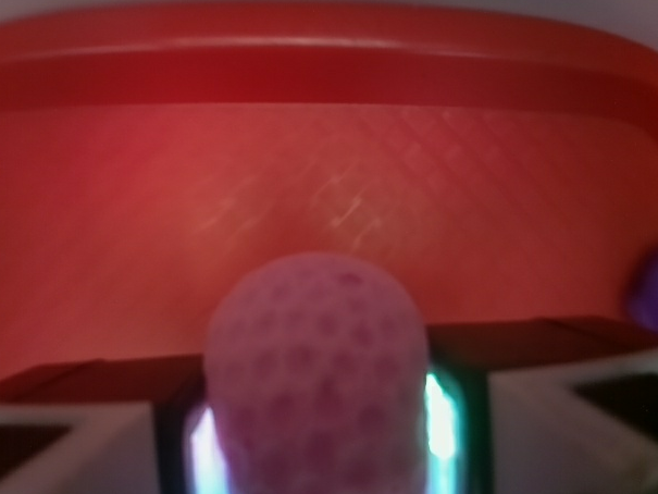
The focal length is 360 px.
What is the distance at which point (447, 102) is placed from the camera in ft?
0.333

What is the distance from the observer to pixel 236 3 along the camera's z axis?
0.080 meters

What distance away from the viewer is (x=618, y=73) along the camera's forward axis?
0.092 m

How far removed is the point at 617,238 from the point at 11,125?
0.187 metres

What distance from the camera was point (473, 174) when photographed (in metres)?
0.105

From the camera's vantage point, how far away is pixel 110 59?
0.081m

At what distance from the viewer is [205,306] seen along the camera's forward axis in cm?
10.4

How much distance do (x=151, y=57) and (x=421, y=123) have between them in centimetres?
7.2

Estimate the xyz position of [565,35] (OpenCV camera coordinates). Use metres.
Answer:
(0.061, -0.054, 0.087)

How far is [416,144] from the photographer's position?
0.103 meters

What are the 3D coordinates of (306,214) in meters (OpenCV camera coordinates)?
(-0.006, -0.009, 0.103)

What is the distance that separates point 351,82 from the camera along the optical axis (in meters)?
0.093

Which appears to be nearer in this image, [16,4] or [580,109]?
[16,4]

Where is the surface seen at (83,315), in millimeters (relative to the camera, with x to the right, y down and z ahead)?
(-73, 20, 101)

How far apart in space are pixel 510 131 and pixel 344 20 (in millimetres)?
58

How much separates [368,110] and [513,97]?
0.041 m

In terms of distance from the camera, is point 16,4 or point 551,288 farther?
point 551,288

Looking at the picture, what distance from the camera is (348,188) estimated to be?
103 millimetres

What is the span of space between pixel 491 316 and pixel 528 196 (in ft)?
0.126

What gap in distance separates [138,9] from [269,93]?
0.118 ft

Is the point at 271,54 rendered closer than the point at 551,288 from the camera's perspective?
Yes
